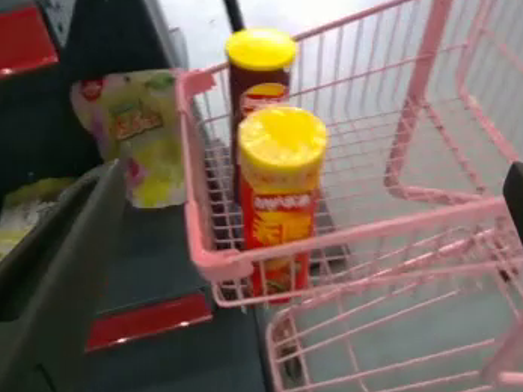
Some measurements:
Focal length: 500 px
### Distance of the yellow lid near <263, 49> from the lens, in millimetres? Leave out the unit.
472

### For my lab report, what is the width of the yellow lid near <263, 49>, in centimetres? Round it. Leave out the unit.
7

